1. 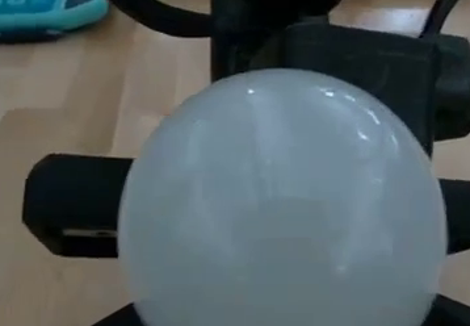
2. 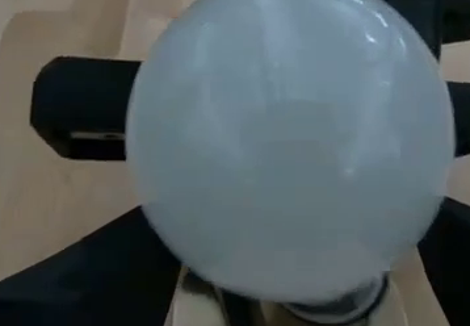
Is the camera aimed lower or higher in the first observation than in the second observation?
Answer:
Higher.
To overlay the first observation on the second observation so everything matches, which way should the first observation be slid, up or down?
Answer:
Up.
